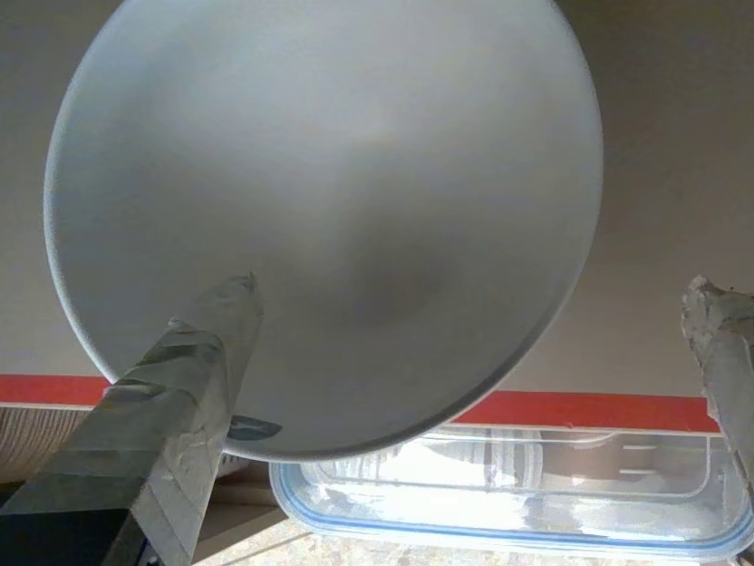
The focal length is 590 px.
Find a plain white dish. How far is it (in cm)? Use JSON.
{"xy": [343, 146], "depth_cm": 16.7}
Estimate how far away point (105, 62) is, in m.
0.137
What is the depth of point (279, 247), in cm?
16.4
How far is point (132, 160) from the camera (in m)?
0.143
